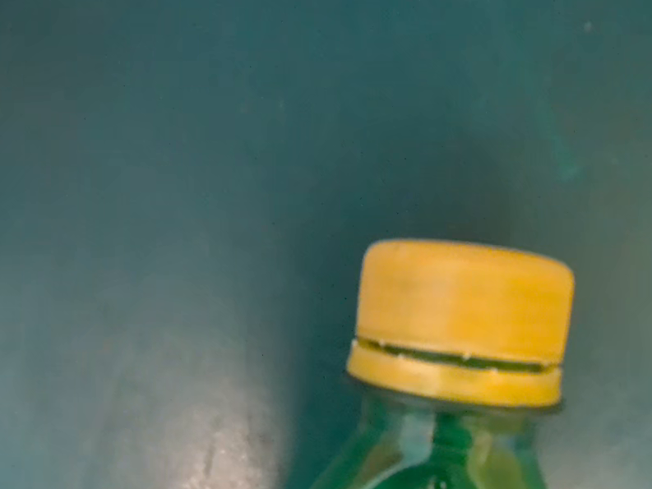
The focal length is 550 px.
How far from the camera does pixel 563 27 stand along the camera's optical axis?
89 millimetres

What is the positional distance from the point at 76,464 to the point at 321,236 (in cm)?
6.0

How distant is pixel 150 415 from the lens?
0.326ft

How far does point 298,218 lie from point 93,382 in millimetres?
46

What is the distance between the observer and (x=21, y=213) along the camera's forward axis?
0.326 ft

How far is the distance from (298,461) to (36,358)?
1.93 inches

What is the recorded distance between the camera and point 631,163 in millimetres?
88

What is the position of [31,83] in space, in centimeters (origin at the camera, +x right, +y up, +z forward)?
(-4.4, 2.1, 9.8)

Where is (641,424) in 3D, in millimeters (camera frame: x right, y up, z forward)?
(57, -30, 90)

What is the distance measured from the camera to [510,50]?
3.53 inches

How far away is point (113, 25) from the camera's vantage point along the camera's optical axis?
0.096 metres

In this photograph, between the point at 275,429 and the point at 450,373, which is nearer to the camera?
the point at 450,373

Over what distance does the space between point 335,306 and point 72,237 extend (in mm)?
45

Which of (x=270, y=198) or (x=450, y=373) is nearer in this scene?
(x=450, y=373)

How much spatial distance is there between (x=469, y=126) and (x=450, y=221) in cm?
1.4

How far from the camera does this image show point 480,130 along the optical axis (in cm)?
9.1

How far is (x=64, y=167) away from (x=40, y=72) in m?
0.013

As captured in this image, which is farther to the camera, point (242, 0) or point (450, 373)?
point (242, 0)

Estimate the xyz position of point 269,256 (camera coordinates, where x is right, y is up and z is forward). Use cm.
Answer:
(-0.9, -0.3, 9.5)

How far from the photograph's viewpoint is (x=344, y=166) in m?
0.093

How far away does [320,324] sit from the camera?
9.5 cm
